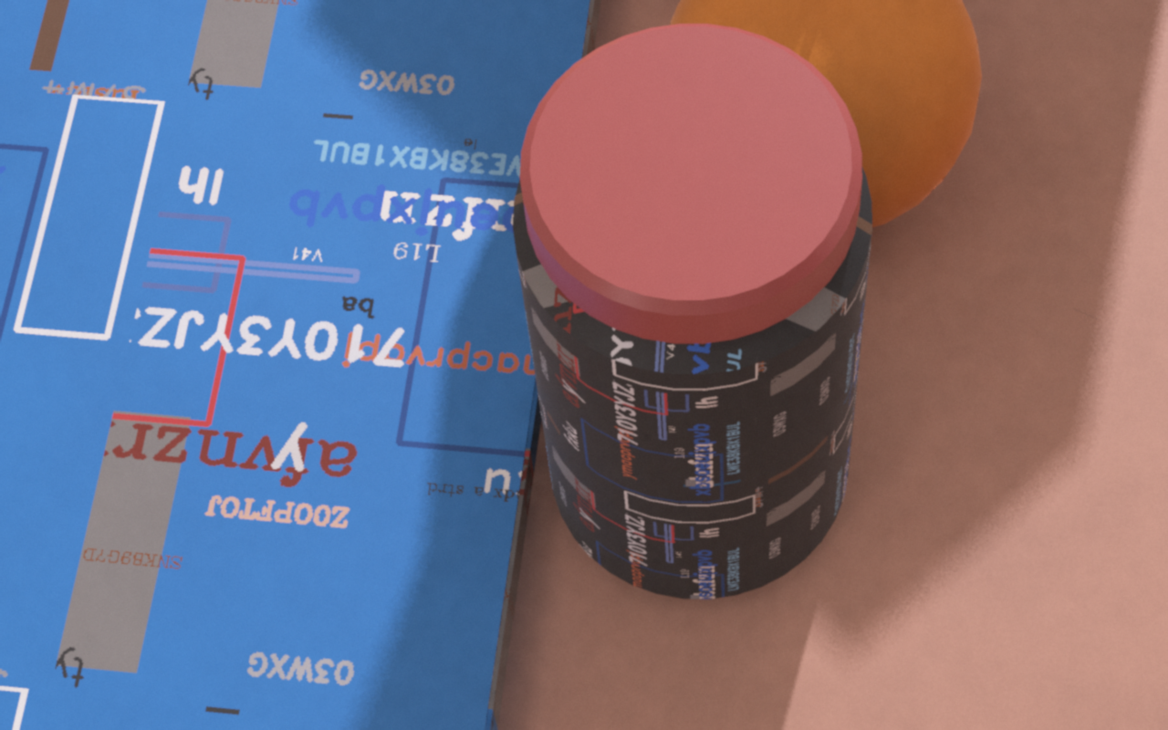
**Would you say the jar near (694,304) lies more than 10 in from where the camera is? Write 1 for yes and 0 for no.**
1

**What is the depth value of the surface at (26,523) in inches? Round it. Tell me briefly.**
The surface at (26,523) sits 23 in from the camera.

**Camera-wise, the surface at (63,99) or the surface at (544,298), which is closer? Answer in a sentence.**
Comparing how far the surface at (63,99) and the surface at (544,298) are from the camera, the nearer is the surface at (544,298).

